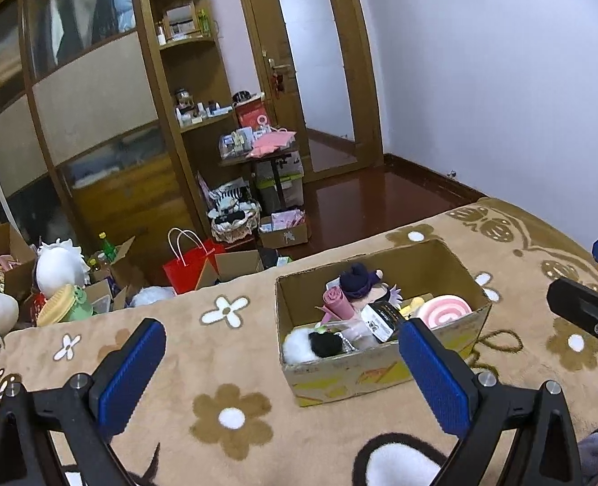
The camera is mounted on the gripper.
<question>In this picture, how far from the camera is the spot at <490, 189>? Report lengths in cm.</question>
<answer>132.0</answer>
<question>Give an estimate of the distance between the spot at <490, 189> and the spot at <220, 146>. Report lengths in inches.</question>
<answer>60.0</answer>
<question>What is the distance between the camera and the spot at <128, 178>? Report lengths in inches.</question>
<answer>48.7</answer>
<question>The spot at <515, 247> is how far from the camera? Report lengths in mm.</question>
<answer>453</answer>
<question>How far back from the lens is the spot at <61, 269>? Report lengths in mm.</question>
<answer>718</answer>
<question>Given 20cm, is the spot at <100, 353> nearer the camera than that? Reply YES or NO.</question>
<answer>NO.</answer>
